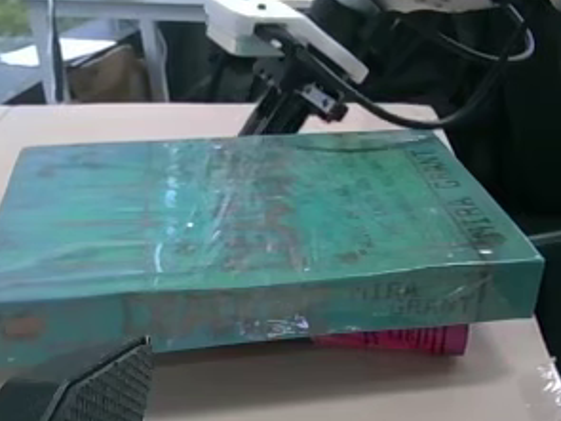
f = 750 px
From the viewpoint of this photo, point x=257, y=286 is 31.0 cm away.
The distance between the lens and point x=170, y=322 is 31.2 cm.
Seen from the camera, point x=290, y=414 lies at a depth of 31.2 cm.
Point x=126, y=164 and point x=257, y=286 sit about 15.6 cm from each other.
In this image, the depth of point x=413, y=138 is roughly 45.1 cm.
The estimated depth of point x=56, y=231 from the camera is 35.7 cm.
